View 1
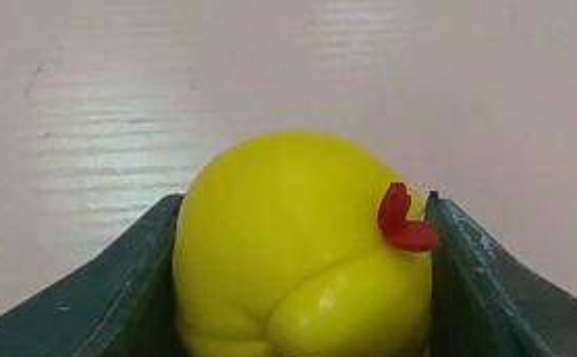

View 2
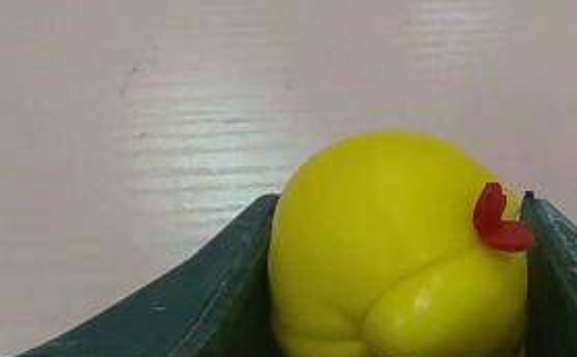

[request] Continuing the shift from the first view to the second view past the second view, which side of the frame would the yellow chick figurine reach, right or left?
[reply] Right.
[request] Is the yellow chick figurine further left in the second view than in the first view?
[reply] No.
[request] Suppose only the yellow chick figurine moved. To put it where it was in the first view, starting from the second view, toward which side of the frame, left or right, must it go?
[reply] Left.
